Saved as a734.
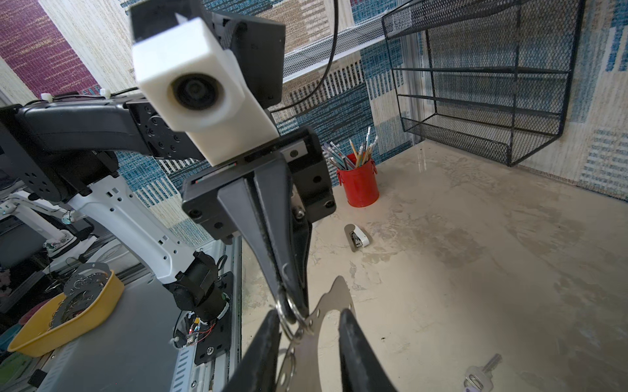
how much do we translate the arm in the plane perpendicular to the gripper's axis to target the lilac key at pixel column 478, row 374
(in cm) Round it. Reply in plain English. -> You'd go 21 centimetres to the right and 23 centimetres down.
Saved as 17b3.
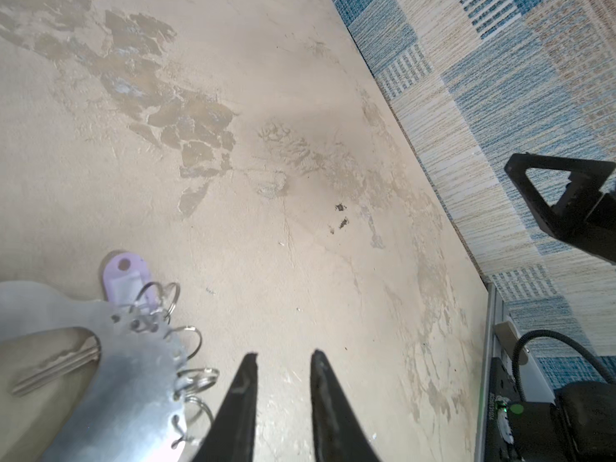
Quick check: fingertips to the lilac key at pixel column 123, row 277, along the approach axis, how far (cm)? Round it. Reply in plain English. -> About 6 centimetres, forward only.
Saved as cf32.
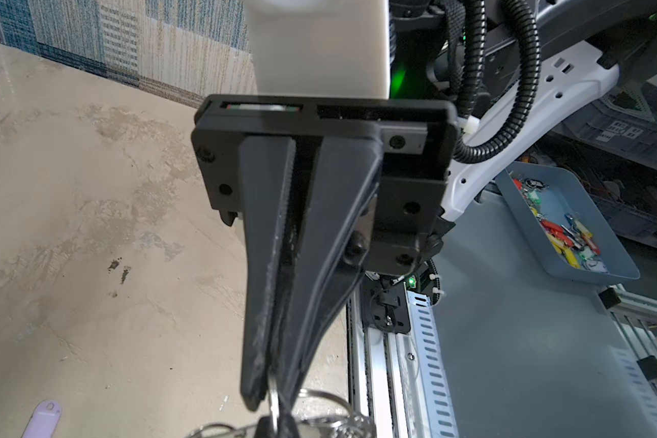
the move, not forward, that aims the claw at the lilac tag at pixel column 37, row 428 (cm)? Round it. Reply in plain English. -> I'd say 21 centimetres to the left and 19 centimetres down.
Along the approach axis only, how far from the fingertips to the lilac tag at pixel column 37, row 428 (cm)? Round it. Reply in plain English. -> About 14 centimetres, forward only.
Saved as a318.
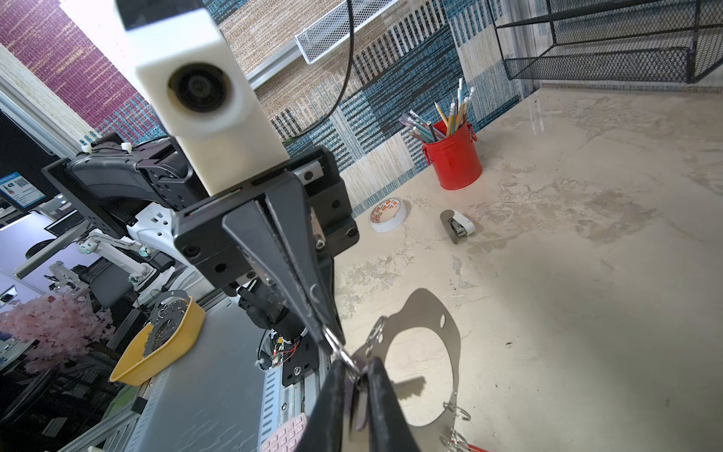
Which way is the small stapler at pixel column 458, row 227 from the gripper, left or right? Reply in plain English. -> From what I can see, right.
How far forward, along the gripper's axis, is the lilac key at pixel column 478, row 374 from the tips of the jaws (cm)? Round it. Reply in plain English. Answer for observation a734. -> About 9 centimetres.
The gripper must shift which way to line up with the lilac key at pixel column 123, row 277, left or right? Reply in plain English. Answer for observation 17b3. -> My answer: left.
